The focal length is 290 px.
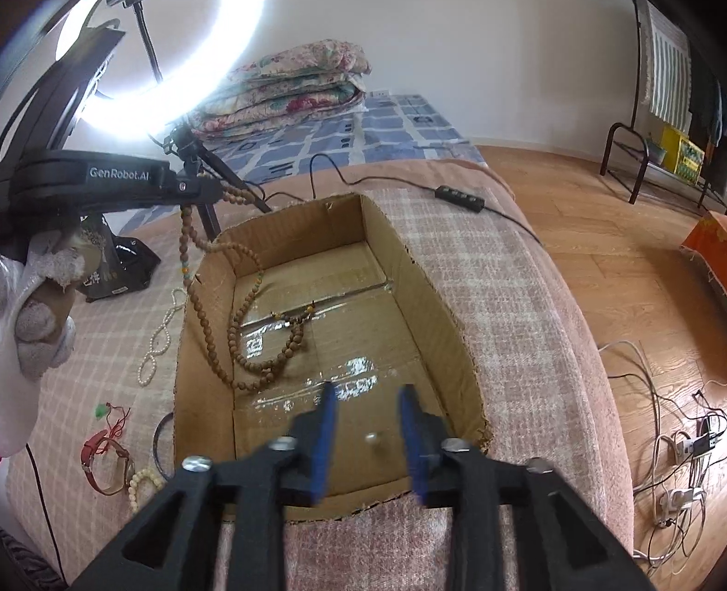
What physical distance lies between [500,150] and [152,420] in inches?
68.66

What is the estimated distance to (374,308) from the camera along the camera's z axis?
0.246 metres

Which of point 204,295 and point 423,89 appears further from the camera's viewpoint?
point 423,89

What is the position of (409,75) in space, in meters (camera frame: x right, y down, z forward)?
(0.233, -1.136, 1.122)

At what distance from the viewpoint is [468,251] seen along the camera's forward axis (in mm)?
285

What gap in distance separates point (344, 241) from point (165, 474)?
0.970ft

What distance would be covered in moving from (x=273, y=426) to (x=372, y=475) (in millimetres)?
80

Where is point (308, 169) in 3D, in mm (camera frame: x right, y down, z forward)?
(-114, -265, 545)

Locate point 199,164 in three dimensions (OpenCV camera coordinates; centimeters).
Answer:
(-19.0, -15.7, 26.7)

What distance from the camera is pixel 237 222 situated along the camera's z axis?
1.347 ft

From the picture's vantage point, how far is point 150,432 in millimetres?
190

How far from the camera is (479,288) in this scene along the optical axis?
0.813 ft

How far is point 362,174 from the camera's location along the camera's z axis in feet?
1.463

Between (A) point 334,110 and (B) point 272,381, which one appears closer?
(B) point 272,381

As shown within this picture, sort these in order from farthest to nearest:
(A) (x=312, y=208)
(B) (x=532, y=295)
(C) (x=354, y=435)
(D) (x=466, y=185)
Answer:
(D) (x=466, y=185) > (A) (x=312, y=208) > (B) (x=532, y=295) > (C) (x=354, y=435)

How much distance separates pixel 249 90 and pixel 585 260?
51.21 inches

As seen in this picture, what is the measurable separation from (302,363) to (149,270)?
34.1cm

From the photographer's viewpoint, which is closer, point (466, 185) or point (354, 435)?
point (354, 435)

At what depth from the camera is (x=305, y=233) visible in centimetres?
29.4

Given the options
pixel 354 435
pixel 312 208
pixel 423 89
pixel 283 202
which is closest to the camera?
pixel 354 435

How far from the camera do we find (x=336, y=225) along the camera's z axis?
0.966 feet

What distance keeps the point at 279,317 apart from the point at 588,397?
28.0cm

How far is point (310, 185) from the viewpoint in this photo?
1.459ft
